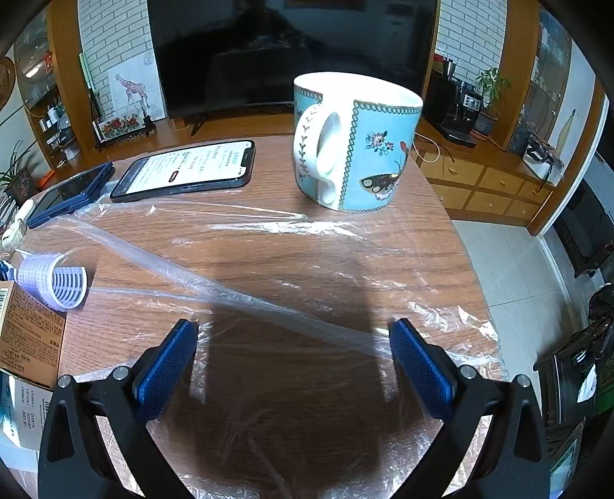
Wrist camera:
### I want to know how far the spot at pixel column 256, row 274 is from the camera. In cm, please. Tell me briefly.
Approximately 13.2 centimetres.

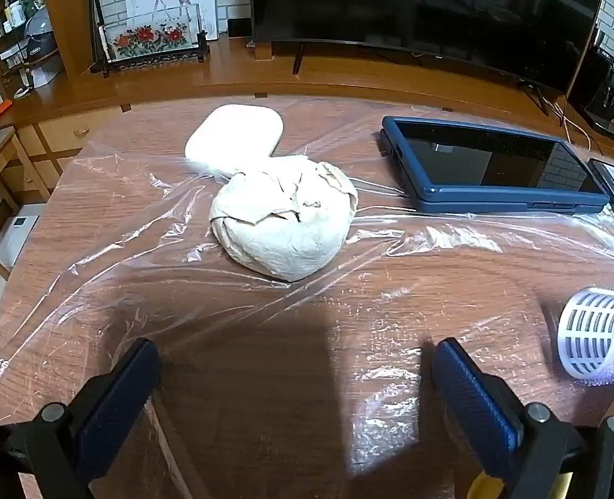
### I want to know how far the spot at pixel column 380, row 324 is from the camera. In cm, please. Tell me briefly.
Approximately 11.9 centimetres.

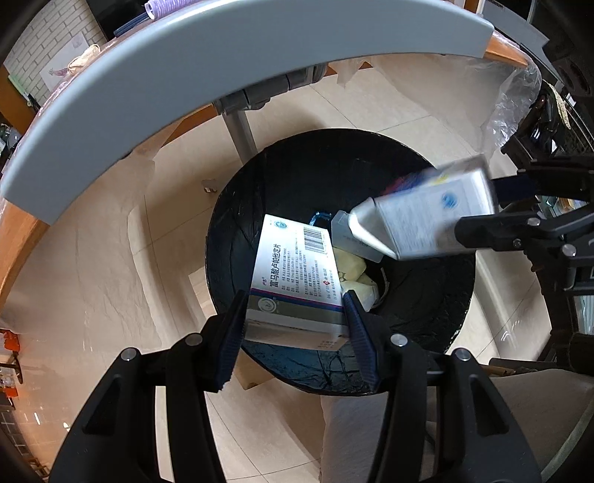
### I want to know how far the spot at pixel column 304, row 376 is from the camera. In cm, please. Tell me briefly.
Approximately 14.9 centimetres.

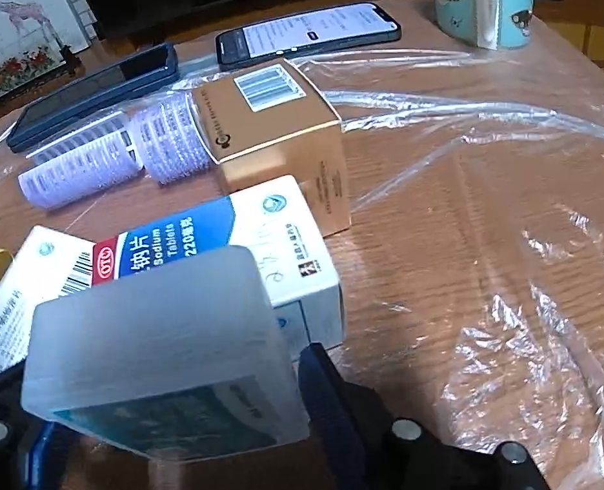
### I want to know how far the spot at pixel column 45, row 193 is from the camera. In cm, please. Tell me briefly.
Approximately 19.1 centimetres.

